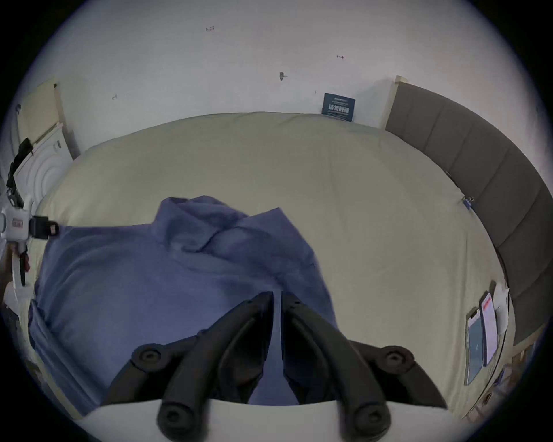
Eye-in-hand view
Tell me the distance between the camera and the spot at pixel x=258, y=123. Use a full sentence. The estimated depth of the spot at pixel x=258, y=123 from the camera is 0.491 m.
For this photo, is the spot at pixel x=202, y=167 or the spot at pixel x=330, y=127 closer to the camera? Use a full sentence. Of the two, the spot at pixel x=202, y=167 and the spot at pixel x=330, y=127, the one nearest the camera is the spot at pixel x=202, y=167.
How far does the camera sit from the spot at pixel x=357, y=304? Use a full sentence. The distance from the camera to the spot at pixel x=357, y=304 is 0.146 m.
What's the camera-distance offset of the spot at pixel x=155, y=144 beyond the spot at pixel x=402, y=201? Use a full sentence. Relative to the spot at pixel x=402, y=201, the spot at pixel x=155, y=144 is further back by 0.147 m.
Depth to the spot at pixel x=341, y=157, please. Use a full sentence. From where the picture was taken, the spot at pixel x=341, y=157 is about 0.340 m away.
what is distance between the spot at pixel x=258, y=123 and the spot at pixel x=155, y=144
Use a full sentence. The spot at pixel x=258, y=123 and the spot at pixel x=155, y=144 are 0.355 m apart.
